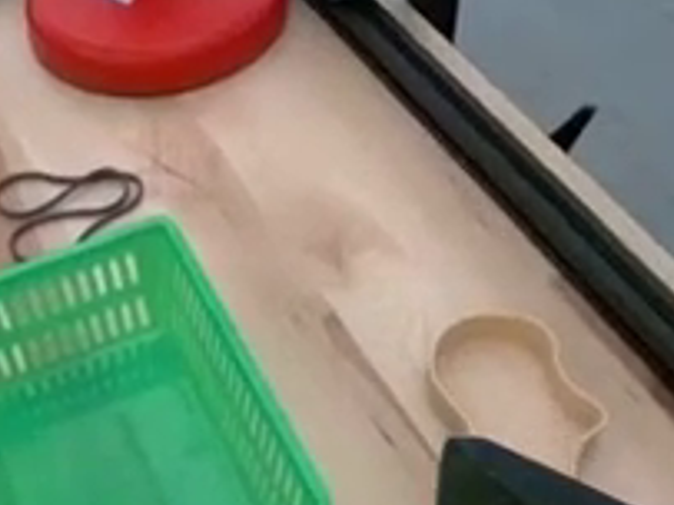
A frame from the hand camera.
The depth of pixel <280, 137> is 555 mm.
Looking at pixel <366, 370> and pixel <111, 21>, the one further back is pixel <111, 21>.
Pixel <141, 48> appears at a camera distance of 564 mm.
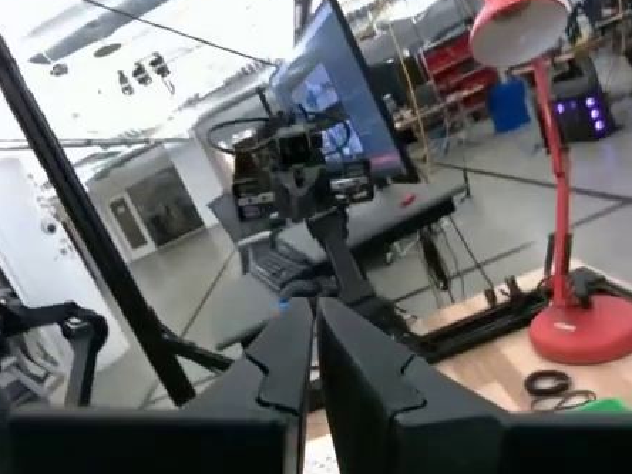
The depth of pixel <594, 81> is 4785 mm.
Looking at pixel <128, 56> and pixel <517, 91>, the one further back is pixel <517, 91>.
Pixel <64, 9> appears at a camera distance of 4089 mm.
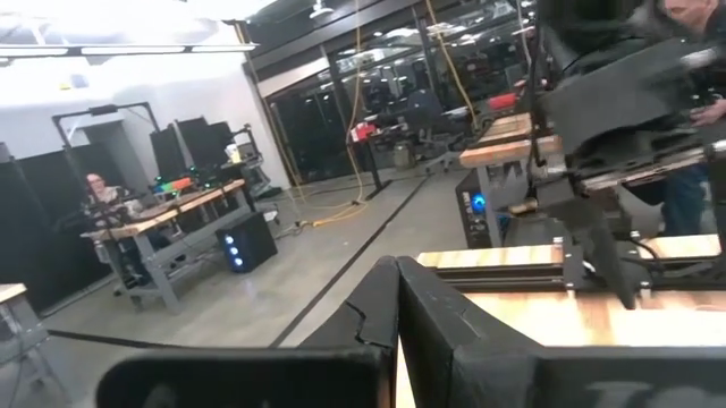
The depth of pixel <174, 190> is 3539 mm.
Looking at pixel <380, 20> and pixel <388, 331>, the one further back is pixel <380, 20>.
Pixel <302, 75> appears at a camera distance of 5261 mm.
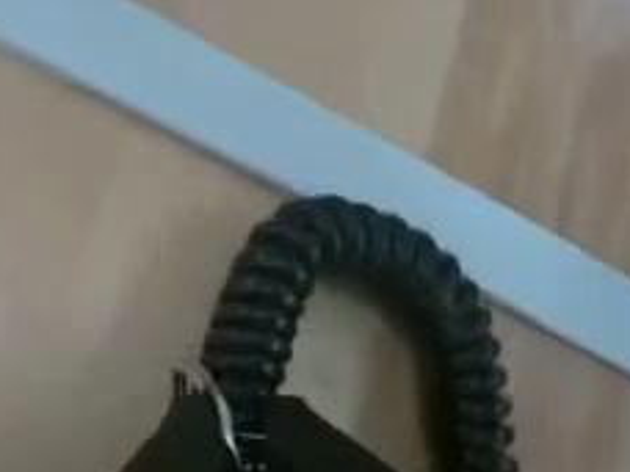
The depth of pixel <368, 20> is 146 mm.
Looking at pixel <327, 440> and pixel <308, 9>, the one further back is pixel <308, 9>.
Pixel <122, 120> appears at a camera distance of 121 mm.
